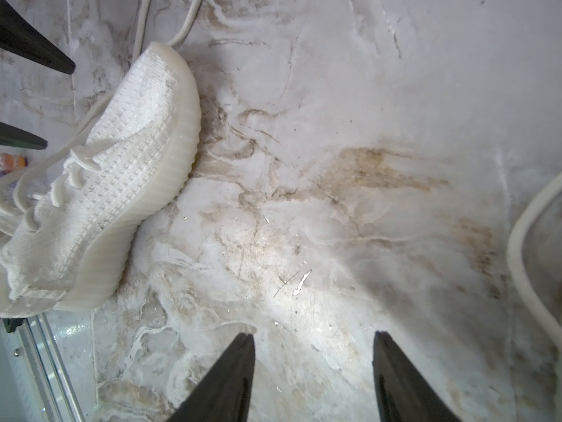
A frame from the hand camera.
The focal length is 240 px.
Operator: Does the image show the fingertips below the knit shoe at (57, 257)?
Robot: Yes.
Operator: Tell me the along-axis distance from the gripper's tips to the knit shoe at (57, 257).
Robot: Depth-wise, along the approach, the knit shoe at (57, 257) lies in front of the fingers by 3.0 inches.
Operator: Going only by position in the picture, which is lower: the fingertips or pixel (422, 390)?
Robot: Pixel (422, 390) is lower in the picture.
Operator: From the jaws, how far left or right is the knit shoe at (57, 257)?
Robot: In the left-right direction, the knit shoe at (57, 257) is displaced from the claw by 7.4 inches to the left.
